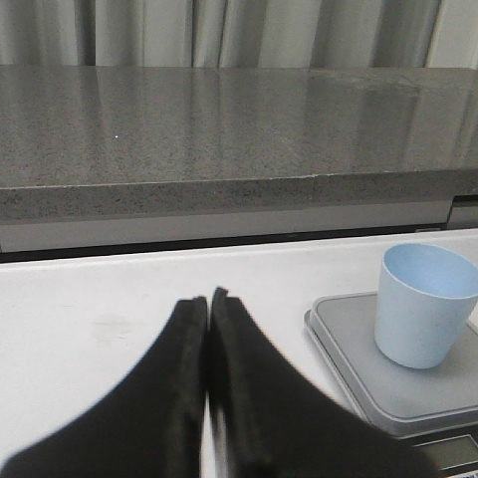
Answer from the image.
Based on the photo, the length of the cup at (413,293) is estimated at 100 millimetres.
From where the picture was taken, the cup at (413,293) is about 362 millimetres away.
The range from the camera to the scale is 368 millimetres.
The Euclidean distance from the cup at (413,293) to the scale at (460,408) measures 95 millimetres.
